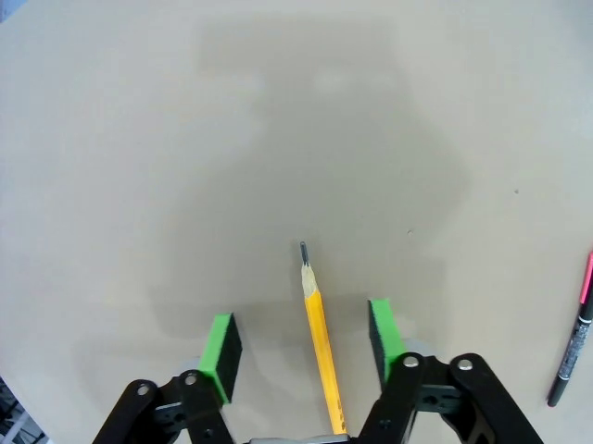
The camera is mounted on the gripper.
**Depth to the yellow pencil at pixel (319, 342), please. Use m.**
0.157

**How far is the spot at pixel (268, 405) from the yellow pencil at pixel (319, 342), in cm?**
6.4

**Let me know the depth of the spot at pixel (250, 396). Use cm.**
18.1

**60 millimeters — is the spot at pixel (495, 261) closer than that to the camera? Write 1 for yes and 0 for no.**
0

